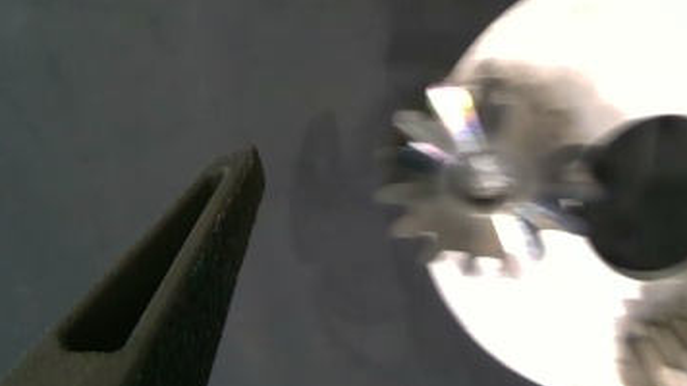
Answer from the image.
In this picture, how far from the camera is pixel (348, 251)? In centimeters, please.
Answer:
19.7 centimeters
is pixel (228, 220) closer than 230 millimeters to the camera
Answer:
Yes
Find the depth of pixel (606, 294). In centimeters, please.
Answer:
18.3 centimeters
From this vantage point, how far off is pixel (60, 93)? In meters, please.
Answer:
0.196 meters
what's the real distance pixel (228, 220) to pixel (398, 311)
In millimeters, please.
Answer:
102 millimeters
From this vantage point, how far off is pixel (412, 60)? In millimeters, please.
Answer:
176 millimeters
